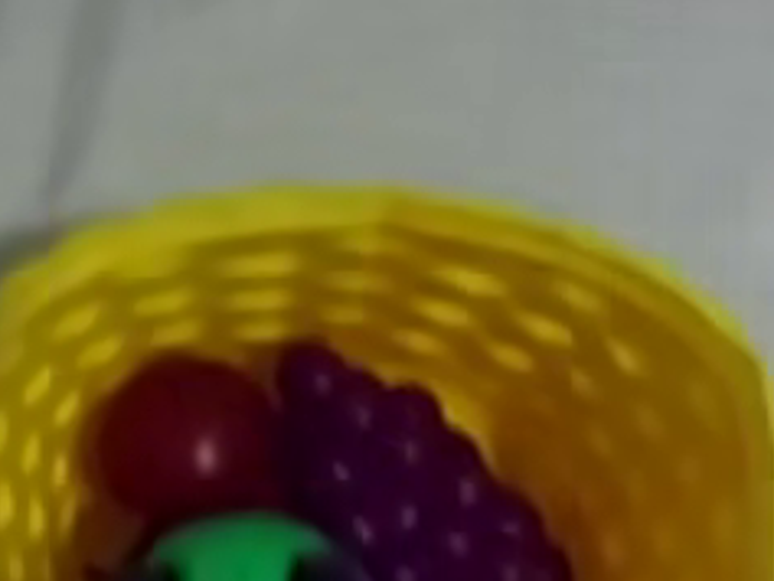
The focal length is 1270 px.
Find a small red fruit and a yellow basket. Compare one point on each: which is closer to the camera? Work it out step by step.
Small red fruit: pixel (181, 429), depth ≈ 33.3 cm
Yellow basket: pixel (648, 396), depth ≈ 30.2 cm
Comparison: 30.2 < 33.3
Closer: yellow basket
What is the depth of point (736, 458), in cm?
27.8
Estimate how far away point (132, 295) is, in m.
0.306
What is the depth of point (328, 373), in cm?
33.8
